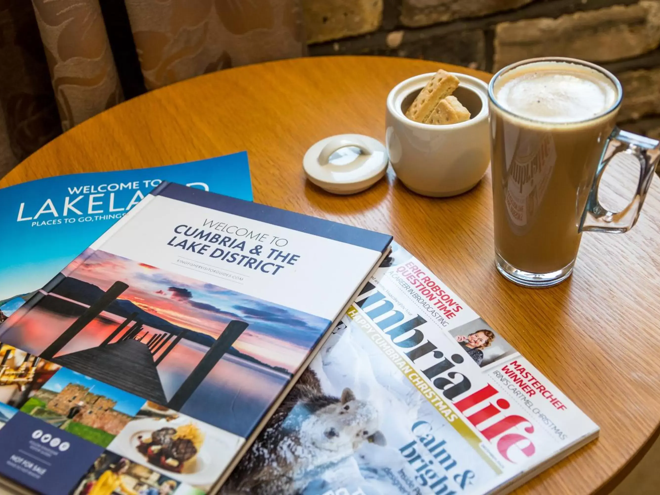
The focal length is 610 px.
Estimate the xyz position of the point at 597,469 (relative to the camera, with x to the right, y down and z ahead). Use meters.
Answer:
(0.18, 0.15, 0.40)

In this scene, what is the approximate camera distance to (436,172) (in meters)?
0.60

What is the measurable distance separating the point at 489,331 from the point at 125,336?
285mm

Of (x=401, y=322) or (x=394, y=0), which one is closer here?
(x=401, y=322)

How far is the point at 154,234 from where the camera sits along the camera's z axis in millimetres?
562

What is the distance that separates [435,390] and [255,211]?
25 centimetres

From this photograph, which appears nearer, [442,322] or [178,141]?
[442,322]

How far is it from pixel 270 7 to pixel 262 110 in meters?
0.20

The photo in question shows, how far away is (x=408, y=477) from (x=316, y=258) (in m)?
0.21

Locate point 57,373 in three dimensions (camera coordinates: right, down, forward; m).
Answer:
(-0.20, 0.09, 0.44)

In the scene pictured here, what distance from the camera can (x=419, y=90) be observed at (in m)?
0.62

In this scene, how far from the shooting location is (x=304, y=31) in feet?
3.10

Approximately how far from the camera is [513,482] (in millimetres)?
387

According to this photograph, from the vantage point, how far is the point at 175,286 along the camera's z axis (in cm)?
51

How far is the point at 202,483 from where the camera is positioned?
1.22 ft

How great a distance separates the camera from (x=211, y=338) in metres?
0.46

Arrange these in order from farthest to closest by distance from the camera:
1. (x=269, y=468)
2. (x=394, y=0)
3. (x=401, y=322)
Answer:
1. (x=394, y=0)
2. (x=401, y=322)
3. (x=269, y=468)

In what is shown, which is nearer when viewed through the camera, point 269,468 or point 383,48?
point 269,468

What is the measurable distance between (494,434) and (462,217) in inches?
10.1

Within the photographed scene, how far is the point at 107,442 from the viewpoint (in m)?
0.40

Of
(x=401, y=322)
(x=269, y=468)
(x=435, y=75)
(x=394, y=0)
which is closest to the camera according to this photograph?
(x=269, y=468)

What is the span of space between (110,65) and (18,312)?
50 centimetres

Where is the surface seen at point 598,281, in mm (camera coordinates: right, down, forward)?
(233, 30, 530)
